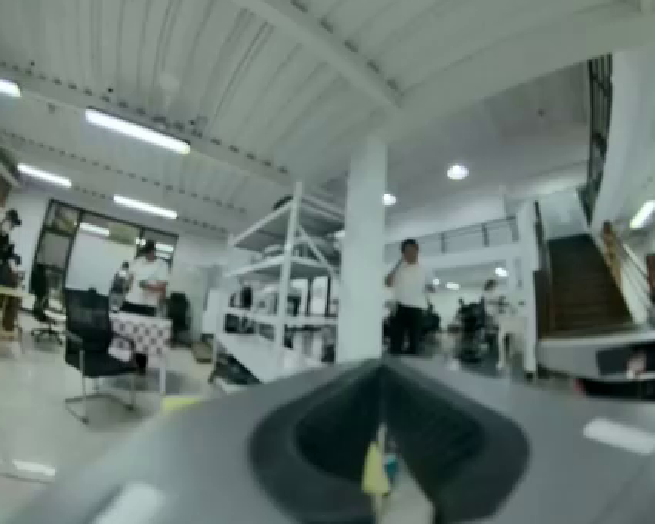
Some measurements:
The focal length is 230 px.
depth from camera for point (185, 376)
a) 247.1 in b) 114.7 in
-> b
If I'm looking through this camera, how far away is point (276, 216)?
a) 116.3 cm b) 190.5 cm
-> b
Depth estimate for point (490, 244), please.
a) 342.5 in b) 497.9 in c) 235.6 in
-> c
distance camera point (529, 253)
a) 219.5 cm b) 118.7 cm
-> a
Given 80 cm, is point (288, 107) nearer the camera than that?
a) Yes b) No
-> b
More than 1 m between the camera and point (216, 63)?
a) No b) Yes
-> b
